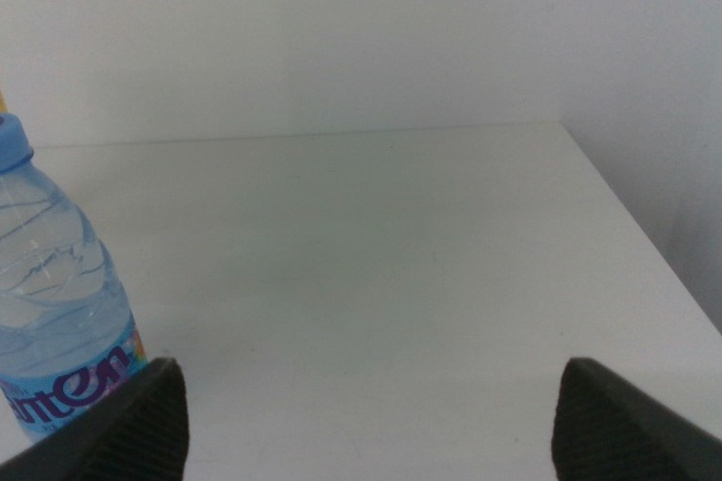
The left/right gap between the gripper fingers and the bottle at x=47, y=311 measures 126 millimetres left.
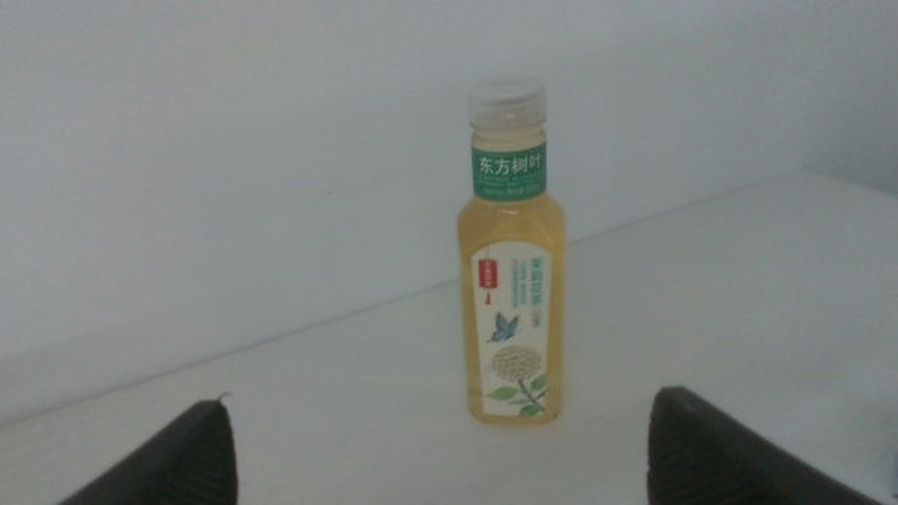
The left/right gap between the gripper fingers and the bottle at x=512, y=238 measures 48 millimetres right.
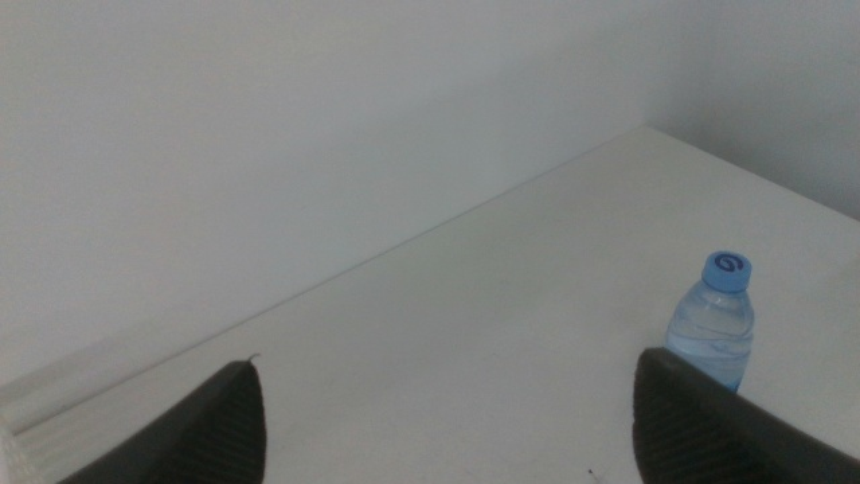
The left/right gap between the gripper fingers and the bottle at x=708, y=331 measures 208 millimetres right.
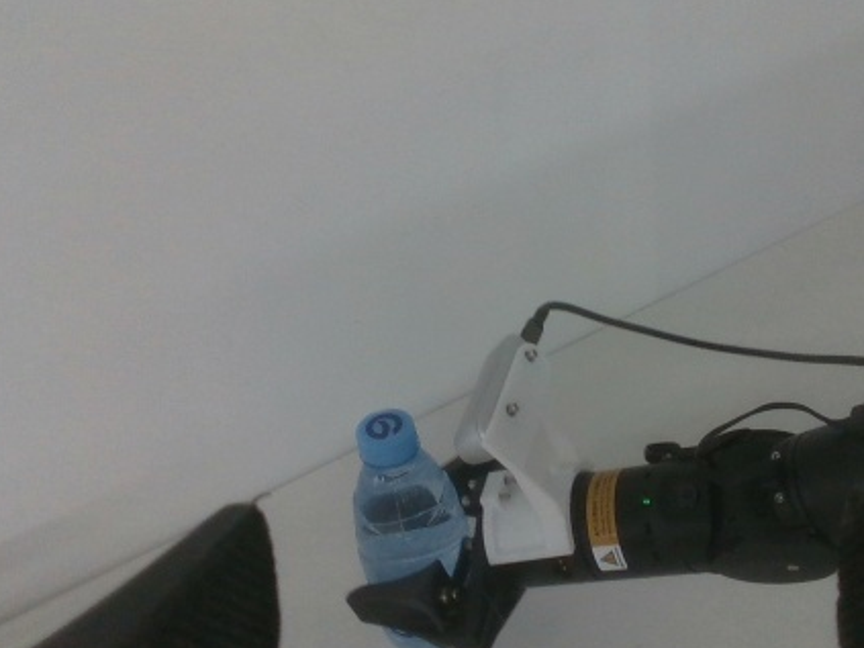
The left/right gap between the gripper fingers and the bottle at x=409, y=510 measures 66 millimetres left.
